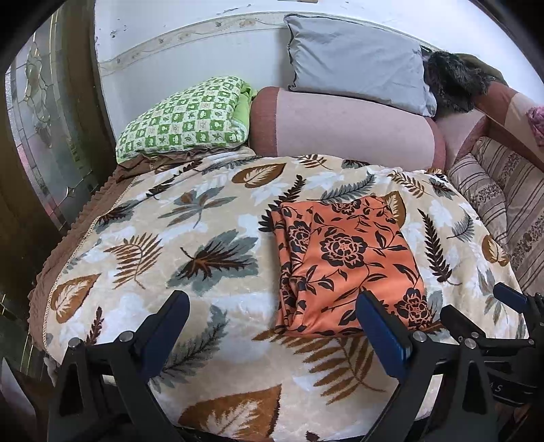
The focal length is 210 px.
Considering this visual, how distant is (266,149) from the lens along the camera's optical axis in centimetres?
68.4

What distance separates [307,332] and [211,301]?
154mm

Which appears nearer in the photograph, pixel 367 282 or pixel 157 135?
pixel 367 282

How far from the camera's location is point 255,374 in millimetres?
227

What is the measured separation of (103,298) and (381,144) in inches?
34.99

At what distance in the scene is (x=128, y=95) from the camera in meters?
0.764

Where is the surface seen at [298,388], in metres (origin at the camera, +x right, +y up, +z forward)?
(0.035, -0.196, 0.212)

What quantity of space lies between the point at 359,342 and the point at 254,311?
161mm

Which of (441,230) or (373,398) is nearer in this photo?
(373,398)

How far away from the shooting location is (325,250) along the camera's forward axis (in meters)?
0.315

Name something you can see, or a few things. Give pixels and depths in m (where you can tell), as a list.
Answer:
- leaf-print blanket (177, 238): 0.393 m
- pink bolster (343, 125): 0.611 m
- grey pillow (357, 57)
- green checked pillow (183, 119): 0.563 m
- glass-panel door (40, 112)

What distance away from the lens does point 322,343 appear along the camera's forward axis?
0.255 meters

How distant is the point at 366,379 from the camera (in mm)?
211

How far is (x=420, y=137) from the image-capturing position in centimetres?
58.8

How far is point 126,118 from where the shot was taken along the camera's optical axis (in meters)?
0.869

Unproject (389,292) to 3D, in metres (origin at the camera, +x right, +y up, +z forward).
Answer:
(0.172, -0.085, 0.261)

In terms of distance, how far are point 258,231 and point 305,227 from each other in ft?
0.343

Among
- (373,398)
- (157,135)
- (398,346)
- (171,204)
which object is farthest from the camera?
(157,135)
